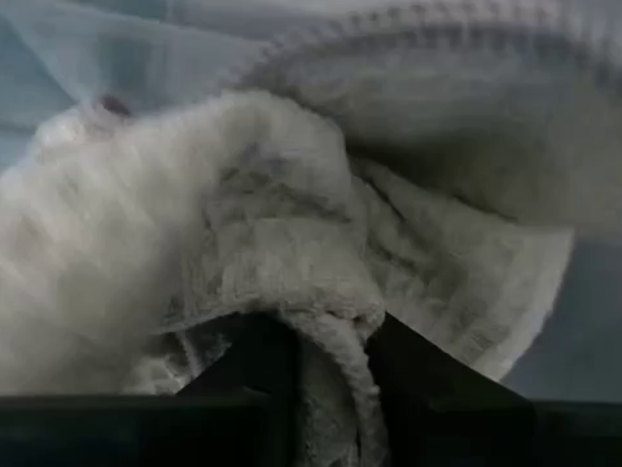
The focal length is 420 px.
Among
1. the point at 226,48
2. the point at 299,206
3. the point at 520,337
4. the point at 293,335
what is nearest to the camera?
the point at 293,335

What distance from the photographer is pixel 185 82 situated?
0.648 ft

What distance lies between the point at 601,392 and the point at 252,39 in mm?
209

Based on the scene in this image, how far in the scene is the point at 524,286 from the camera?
12.9 centimetres

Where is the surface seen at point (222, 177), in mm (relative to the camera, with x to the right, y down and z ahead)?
(-21, -13, 96)

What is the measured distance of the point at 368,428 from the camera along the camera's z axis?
2.96 inches

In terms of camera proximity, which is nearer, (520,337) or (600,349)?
(520,337)

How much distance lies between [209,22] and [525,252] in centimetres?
17.2

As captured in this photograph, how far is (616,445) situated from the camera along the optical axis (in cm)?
3.7

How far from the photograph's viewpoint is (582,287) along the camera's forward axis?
167mm

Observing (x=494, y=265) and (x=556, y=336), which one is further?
(x=556, y=336)

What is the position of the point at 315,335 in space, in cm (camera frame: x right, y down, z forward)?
(0.1, 1.9, 7.8)

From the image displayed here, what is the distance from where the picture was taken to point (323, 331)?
0.078 m

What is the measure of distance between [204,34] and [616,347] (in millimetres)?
221

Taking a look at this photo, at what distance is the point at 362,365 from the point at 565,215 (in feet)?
0.330

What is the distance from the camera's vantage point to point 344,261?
0.089 metres

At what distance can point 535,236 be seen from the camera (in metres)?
0.135

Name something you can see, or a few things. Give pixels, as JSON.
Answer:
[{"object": "pale towel", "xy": [128, 299]}]
